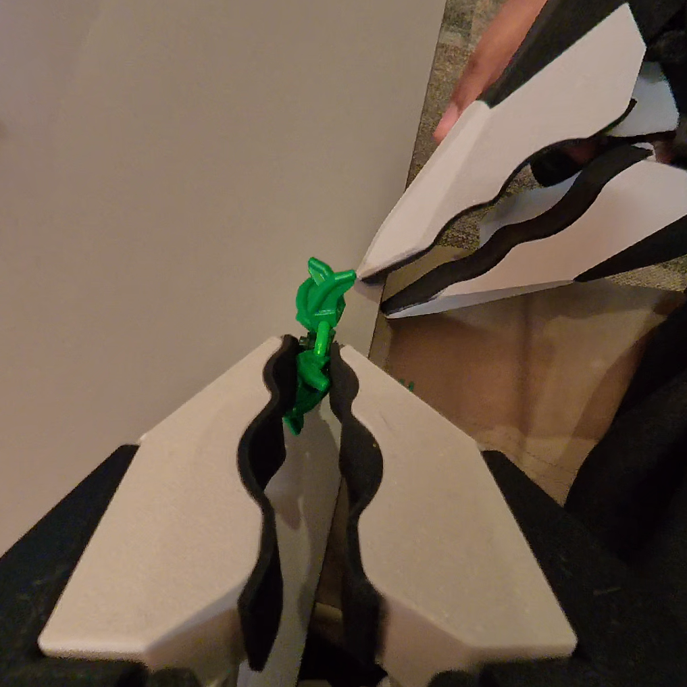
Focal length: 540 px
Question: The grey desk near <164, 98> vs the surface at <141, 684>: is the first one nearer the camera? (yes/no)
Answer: No.

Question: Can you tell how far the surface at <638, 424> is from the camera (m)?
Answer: Its depth is about 0.177 meters.

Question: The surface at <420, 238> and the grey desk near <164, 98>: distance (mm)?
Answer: 124 millimeters or so.

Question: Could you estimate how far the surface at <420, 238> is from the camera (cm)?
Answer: Roughly 17.8 centimeters from the viewpoint.

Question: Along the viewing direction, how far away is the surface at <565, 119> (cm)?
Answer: Approximately 16.5 centimeters.

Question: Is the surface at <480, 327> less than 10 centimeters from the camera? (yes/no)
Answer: No.

